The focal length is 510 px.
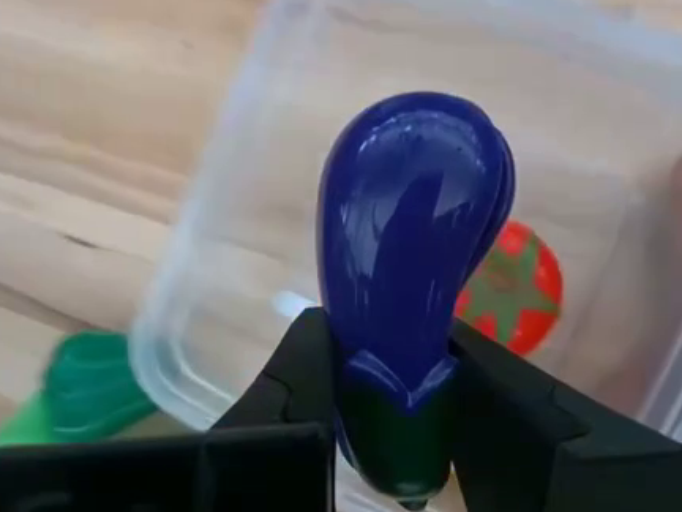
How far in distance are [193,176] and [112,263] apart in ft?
0.202

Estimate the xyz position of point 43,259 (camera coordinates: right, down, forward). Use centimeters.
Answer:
(-15.7, 0.2, 26.8)

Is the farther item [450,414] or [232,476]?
[450,414]

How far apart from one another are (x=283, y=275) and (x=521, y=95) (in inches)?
5.16

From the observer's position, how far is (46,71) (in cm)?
26.9

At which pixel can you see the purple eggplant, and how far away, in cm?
(411, 263), 9.0 cm

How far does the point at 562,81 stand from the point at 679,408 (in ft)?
0.444

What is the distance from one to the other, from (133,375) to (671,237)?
8.81 inches

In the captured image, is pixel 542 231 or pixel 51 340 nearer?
pixel 542 231

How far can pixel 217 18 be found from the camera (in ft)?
0.814

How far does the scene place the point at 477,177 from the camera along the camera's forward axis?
0.090 m

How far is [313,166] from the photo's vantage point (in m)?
0.237

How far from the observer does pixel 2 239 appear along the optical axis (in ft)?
0.898

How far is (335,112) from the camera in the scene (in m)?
0.235

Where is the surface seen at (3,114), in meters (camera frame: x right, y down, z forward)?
(-0.183, -0.077, 0.275)

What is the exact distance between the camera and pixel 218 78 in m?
0.248

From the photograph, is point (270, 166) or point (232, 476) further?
point (270, 166)

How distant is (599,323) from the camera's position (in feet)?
0.684
